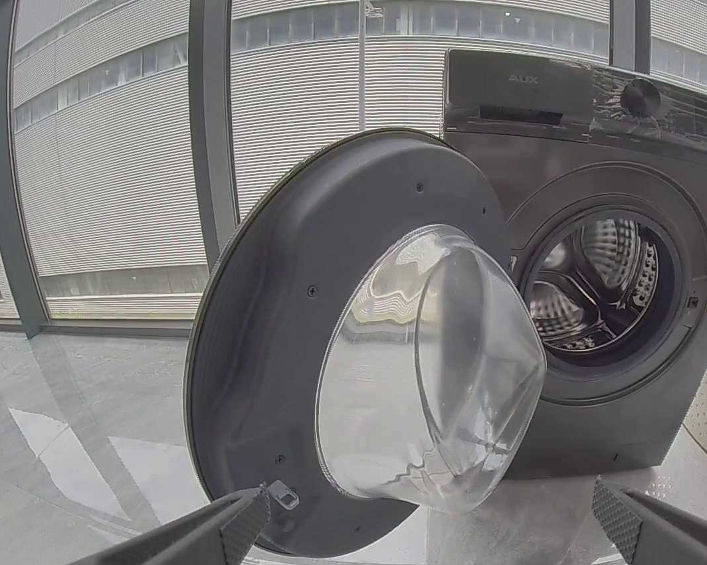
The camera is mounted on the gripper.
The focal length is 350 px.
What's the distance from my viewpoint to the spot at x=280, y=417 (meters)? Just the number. 0.226
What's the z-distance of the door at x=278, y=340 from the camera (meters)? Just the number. 0.215
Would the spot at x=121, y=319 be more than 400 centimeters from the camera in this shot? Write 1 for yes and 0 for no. 0
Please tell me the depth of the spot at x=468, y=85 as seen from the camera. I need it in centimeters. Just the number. 43.4
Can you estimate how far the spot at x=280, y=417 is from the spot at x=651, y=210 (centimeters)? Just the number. 59.7
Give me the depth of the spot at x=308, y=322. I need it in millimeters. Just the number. 228
